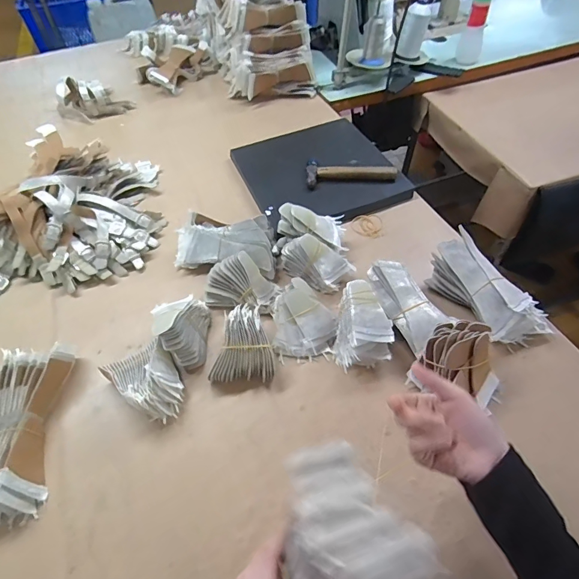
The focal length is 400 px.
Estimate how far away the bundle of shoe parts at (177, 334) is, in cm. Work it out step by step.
Edge pixels: (189, 295), (188, 372)
Actual span ≈ 11.6 cm
Span in the image = √((189 - 188)² + (372 - 295)²) = 77 px
Distance = focal length · actual span / span in the image = 400 · 11.6 / 77 = 60.3 cm
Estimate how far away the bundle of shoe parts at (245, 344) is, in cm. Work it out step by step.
Edge pixels: (246, 303), (246, 380)
Actual span ≈ 11.5 cm
Span in the image = 380 - 303 = 77 px
Distance = focal length · actual span / span in the image = 400 · 11.5 / 77 = 59.7 cm
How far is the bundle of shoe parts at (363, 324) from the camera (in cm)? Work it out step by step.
Edge pixels: (361, 279), (347, 370)
Actual span ≈ 13.9 cm
Span in the image = √((361 - 347)² + (370 - 279)²) = 92 px
Distance = focal length · actual span / span in the image = 400 · 13.9 / 92 = 60.4 cm
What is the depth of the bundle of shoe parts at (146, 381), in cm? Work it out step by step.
Edge pixels: (129, 355), (166, 424)
Actual span ≈ 11.2 cm
Span in the image = √((166 - 129)² + (424 - 355)²) = 78 px
Distance = focal length · actual span / span in the image = 400 · 11.2 / 78 = 57.4 cm
